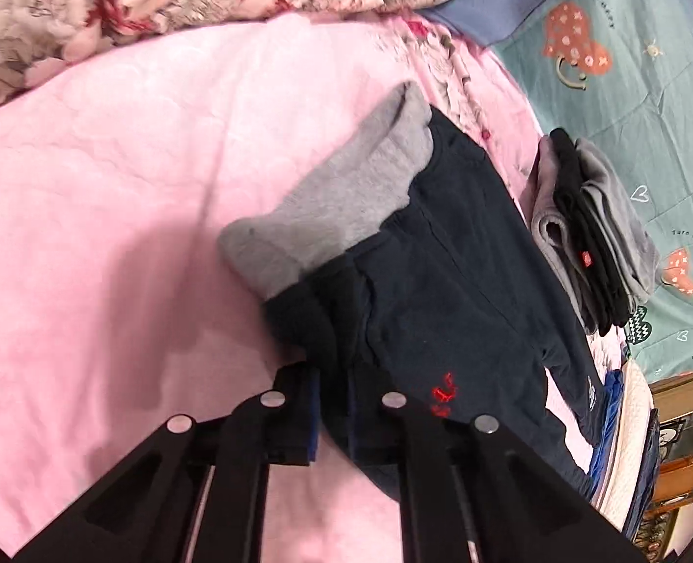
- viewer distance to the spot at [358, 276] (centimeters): 13.8
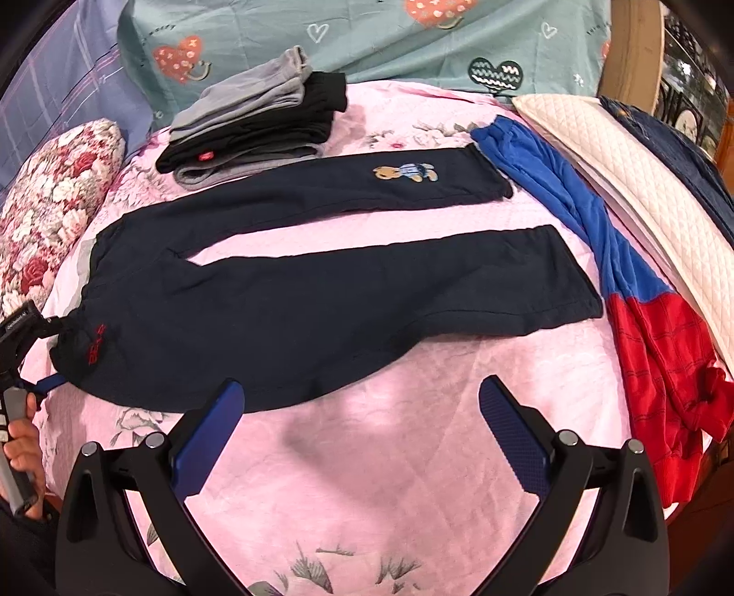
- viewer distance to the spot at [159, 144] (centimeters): 47.6
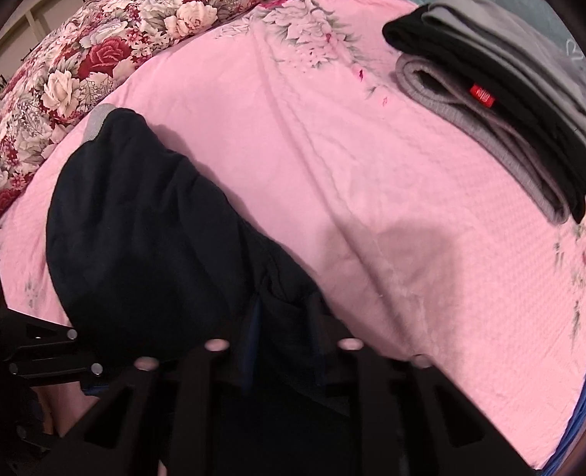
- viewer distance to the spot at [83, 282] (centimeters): 12.0
